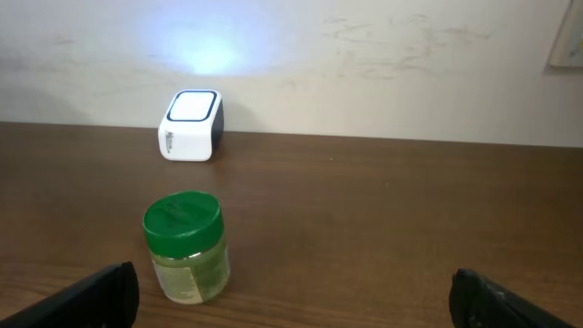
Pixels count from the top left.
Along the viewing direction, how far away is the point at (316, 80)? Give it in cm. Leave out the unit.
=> 59.0
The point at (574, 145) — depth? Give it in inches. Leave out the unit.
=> 22.9
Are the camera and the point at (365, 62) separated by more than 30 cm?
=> yes
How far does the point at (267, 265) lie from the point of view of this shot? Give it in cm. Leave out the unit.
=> 33.2
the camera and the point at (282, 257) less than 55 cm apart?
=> yes
